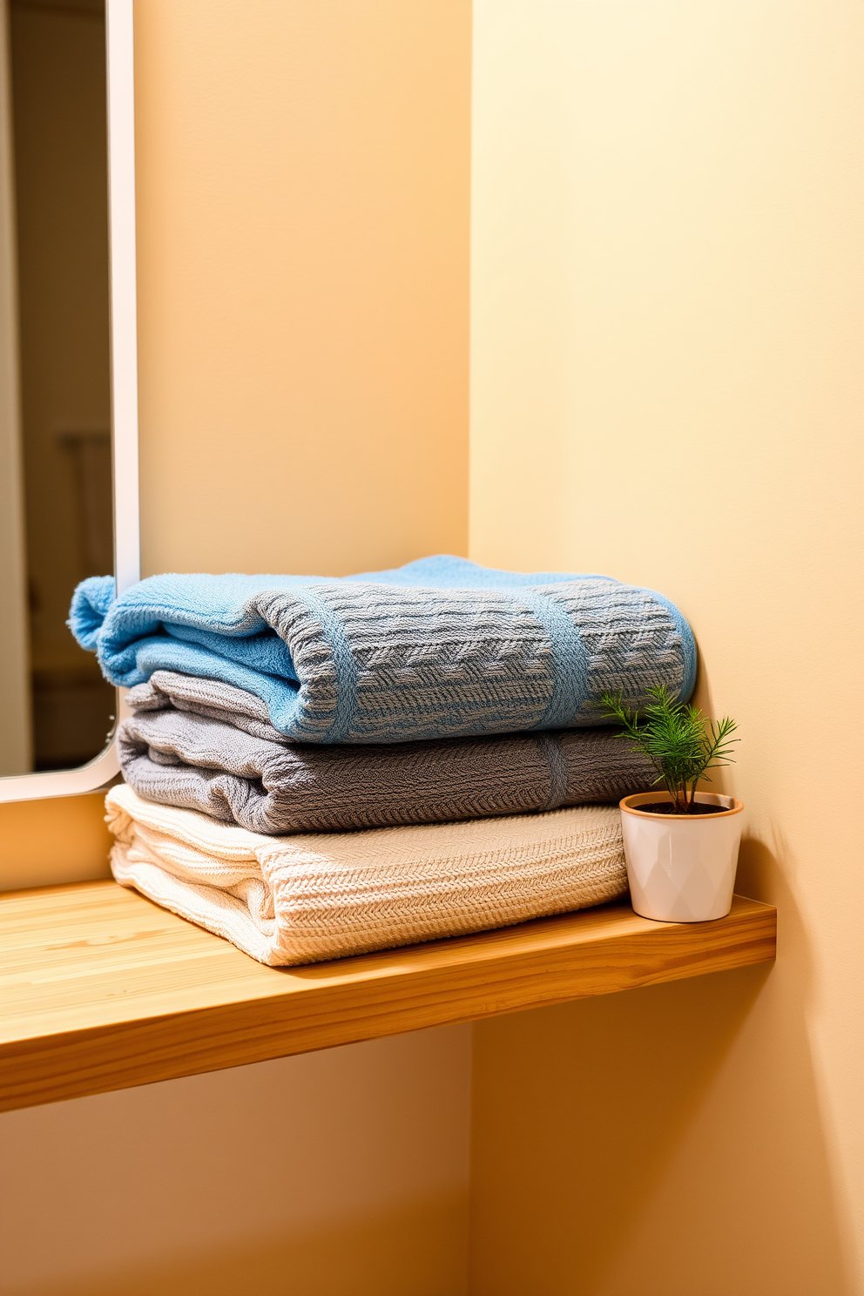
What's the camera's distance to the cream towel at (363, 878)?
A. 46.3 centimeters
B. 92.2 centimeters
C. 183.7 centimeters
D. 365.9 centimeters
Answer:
B. 92.2 centimeters
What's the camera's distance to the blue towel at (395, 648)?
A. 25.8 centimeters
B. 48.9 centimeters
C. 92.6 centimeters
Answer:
C. 92.6 centimeters
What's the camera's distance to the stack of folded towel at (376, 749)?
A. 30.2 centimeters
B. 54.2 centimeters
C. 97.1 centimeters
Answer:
C. 97.1 centimeters
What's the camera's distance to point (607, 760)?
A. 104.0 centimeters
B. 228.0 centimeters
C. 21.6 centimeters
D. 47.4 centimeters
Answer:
A. 104.0 centimeters
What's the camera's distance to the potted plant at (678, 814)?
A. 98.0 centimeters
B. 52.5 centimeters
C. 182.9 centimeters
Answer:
A. 98.0 centimeters
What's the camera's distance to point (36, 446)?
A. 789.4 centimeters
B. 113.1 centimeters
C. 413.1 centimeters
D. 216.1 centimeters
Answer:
B. 113.1 centimeters
